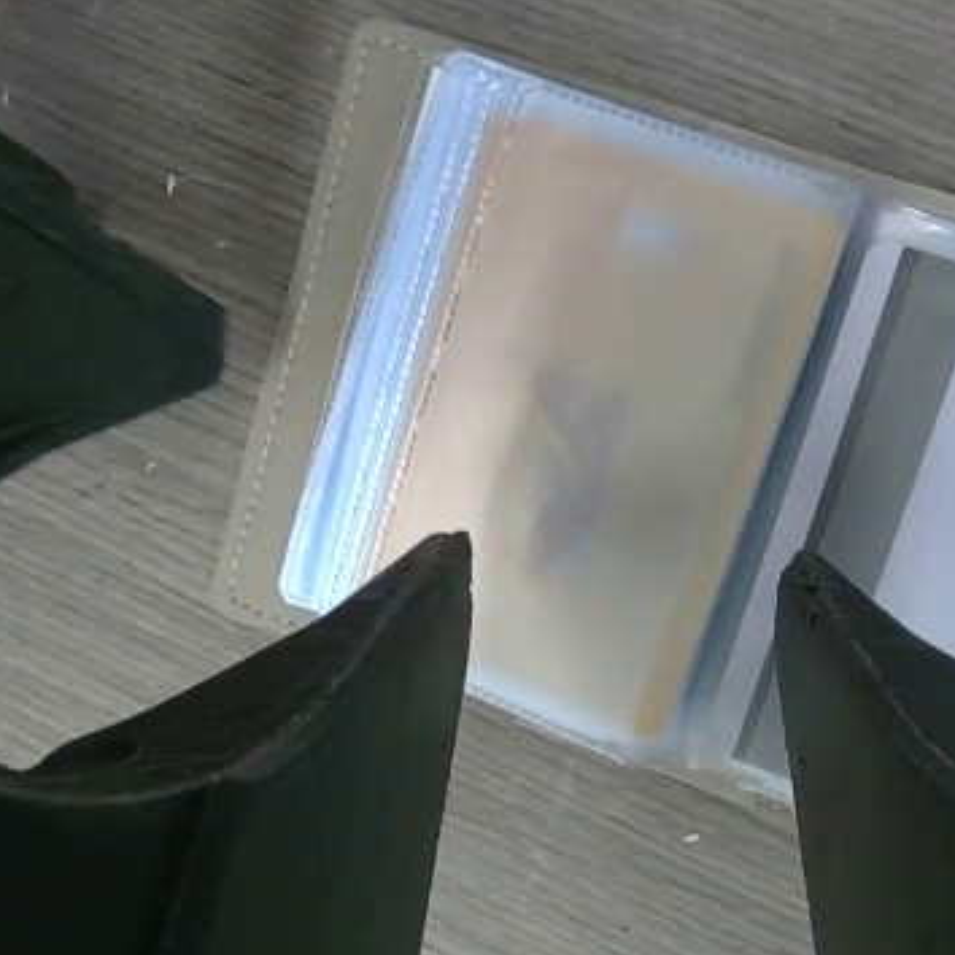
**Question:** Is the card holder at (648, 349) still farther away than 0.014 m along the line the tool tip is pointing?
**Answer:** Yes

